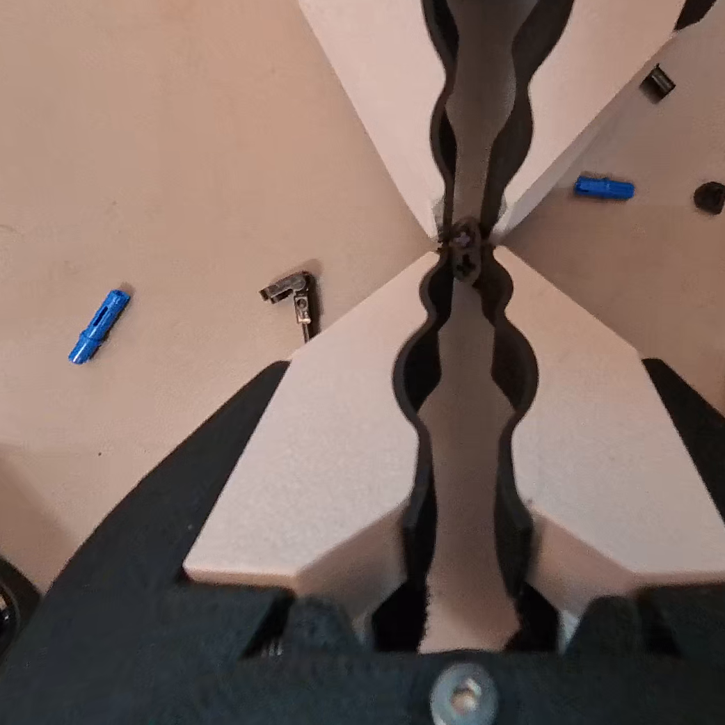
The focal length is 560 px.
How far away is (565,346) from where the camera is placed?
9.3 cm

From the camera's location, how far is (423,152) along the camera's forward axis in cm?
10.7

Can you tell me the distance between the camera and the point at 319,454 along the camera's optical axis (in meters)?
0.082

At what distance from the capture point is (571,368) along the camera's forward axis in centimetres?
8.8

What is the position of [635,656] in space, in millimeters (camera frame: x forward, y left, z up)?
(51, -26, -27)

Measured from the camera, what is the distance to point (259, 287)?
0.558 ft

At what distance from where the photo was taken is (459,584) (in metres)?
0.177

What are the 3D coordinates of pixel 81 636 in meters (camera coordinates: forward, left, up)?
(0.067, 0.027, -0.027)

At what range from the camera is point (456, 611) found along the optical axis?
0.179 meters

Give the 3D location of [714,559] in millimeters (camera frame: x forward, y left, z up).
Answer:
(60, -41, -23)

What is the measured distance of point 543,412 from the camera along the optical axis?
0.266 ft

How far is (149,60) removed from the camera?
0.162 m
